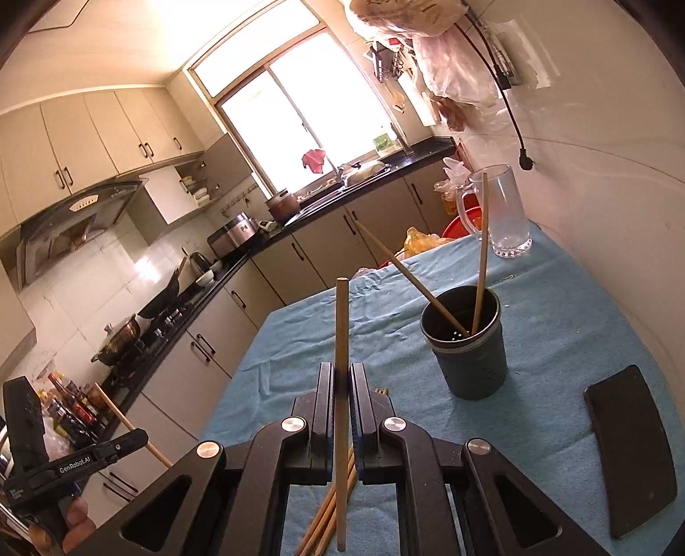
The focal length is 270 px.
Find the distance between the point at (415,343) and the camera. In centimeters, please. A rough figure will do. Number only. 38
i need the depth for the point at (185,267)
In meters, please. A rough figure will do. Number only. 1.80
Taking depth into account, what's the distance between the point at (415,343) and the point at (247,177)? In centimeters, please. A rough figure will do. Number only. 209
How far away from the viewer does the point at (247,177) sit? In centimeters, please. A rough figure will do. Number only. 203
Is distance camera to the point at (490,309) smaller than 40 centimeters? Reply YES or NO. YES.
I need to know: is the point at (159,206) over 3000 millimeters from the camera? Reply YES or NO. NO.
